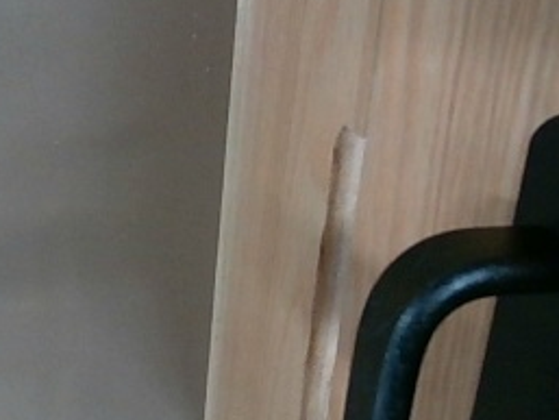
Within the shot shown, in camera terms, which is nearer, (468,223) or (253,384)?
(468,223)

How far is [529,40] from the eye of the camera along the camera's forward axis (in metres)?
0.158

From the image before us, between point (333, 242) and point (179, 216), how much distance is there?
16.2 cm

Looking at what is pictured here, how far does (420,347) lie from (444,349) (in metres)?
0.049

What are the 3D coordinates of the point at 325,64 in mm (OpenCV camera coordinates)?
(14, -47, 272)

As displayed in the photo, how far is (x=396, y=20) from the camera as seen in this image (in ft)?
0.710

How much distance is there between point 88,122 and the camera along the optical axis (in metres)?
0.380

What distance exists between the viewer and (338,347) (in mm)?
260

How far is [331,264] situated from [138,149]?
158 millimetres

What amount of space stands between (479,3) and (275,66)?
162 mm

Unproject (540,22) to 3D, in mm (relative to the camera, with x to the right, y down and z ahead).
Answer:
(46, -34, 155)

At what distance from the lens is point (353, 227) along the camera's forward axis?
247mm

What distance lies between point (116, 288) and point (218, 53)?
0.126 m

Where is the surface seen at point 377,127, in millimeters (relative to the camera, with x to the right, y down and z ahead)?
(26, -22, 230)

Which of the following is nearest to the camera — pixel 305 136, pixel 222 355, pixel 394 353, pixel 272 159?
pixel 394 353

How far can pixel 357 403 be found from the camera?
0.155m

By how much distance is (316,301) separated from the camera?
0.919ft

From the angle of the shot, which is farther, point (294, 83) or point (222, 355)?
point (222, 355)

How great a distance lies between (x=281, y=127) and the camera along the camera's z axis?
32.1 cm

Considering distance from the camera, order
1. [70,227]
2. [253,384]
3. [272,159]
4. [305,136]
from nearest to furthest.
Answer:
[305,136], [272,159], [253,384], [70,227]

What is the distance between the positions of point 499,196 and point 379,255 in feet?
0.204

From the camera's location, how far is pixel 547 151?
149 millimetres

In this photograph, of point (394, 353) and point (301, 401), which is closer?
point (394, 353)
